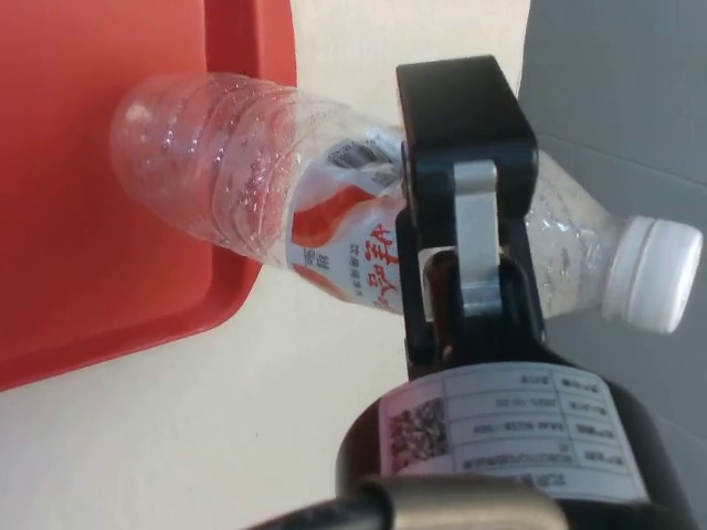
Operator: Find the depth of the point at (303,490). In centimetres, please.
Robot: 53.6 cm.
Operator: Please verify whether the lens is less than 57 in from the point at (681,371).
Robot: Yes.
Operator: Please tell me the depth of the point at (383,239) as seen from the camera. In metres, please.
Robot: 0.223 m.
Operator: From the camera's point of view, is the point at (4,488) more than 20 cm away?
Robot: Yes.
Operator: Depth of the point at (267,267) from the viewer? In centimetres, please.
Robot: 42.0 cm.
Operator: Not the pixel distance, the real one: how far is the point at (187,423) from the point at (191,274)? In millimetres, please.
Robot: 107 mm.
